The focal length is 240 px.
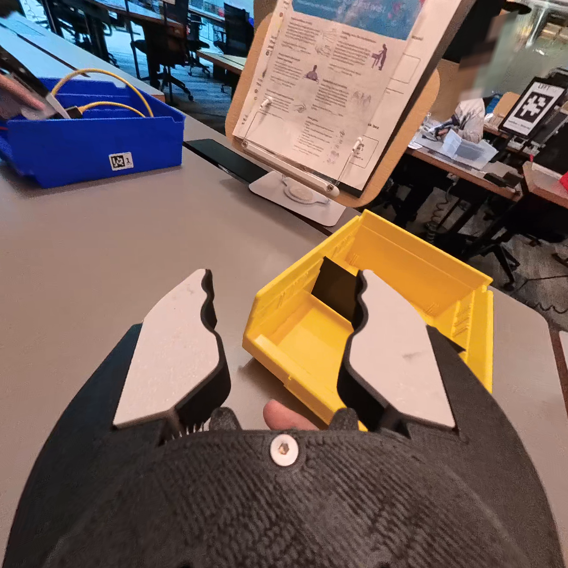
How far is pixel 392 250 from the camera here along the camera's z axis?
0.402 metres

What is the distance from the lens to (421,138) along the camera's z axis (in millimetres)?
1574

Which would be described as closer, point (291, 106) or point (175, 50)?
point (291, 106)

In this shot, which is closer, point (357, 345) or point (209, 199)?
point (357, 345)

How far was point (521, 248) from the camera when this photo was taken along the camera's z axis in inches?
101.41

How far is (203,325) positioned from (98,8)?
3.900 m

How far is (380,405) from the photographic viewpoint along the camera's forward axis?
0.063 meters

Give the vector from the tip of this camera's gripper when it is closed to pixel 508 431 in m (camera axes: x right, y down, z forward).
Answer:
(0.054, 0.043, -0.087)

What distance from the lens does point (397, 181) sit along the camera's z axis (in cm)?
177.4

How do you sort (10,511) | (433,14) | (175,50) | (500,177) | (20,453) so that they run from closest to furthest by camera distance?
(10,511), (20,453), (433,14), (500,177), (175,50)

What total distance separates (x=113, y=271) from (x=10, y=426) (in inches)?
7.28

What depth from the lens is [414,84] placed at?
0.370 metres

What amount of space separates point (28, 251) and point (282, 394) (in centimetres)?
37.4

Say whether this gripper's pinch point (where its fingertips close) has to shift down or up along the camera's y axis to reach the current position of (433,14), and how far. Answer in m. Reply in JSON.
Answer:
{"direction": "up", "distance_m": 0.389}

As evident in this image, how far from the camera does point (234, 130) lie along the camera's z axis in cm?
47.6

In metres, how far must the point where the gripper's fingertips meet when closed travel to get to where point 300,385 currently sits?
0.136

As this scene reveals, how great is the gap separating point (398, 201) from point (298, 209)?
1.881m

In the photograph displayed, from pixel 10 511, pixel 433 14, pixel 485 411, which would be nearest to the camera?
pixel 485 411

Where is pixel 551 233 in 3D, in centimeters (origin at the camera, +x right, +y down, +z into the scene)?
(181.6, -34.0, 161.5)

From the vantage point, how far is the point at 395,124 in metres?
0.388

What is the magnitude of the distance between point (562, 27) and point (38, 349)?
787.5 cm

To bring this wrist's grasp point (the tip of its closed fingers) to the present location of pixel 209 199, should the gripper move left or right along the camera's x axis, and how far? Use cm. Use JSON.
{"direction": "left", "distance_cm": 15.6}

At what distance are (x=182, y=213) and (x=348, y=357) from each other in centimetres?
45.1

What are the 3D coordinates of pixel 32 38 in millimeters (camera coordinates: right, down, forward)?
(-957, -935, 907)

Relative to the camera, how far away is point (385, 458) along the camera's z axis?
1.92 inches

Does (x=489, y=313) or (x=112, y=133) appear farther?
(x=112, y=133)

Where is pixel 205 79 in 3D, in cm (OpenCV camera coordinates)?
(-145.2, -378.7, 440.5)
